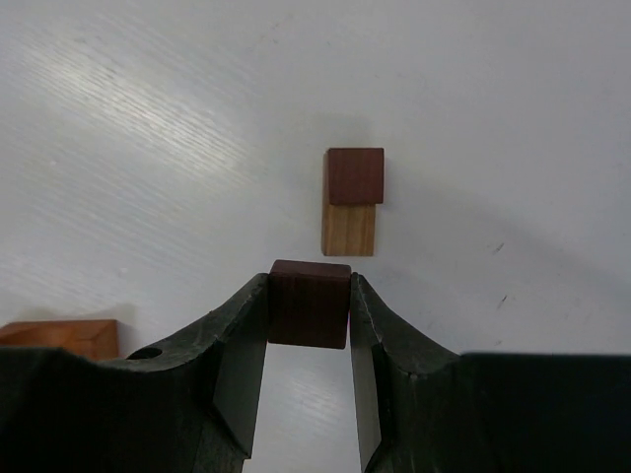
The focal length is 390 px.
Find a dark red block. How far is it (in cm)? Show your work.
Location: (310, 293)
Opposite edges: (304, 345), (311, 262)
Size in pixels = √((311 − 304)² + (345 − 262)²) = 83 px
True size ≈ 3.1 cm
Depth = focal length × true size / size in pixels = 390 × 3.1 / 83 = 14.6 cm
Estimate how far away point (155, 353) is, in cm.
7.4
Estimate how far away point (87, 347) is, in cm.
20.4
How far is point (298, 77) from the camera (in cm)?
22.3
